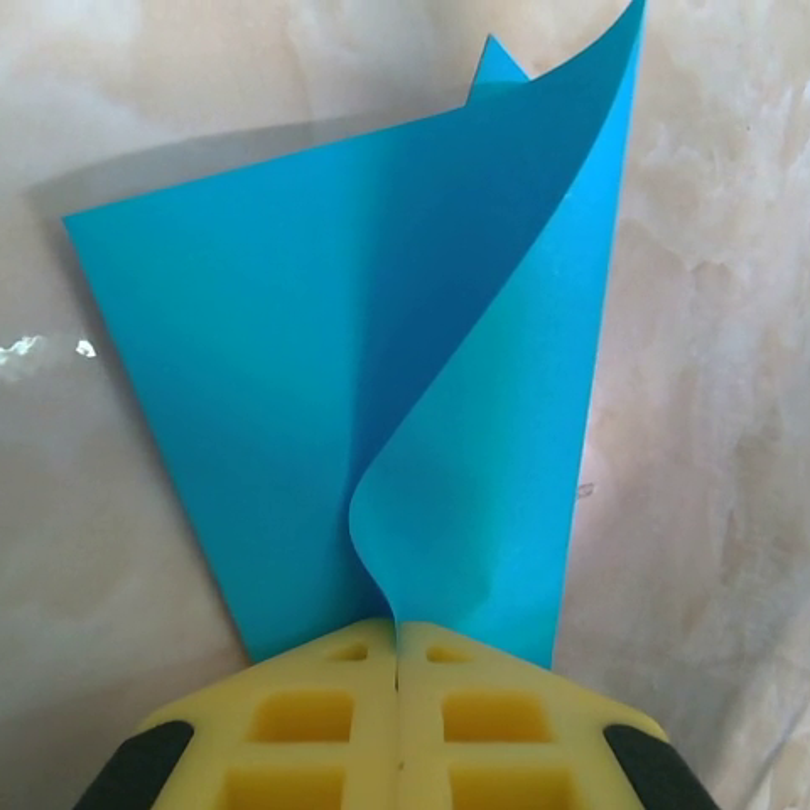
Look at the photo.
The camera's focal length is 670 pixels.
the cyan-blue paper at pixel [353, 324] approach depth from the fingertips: 8 mm
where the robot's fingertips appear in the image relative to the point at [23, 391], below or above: below
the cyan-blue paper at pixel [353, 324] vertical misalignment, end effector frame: up: 46 mm
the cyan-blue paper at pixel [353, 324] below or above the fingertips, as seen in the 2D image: above
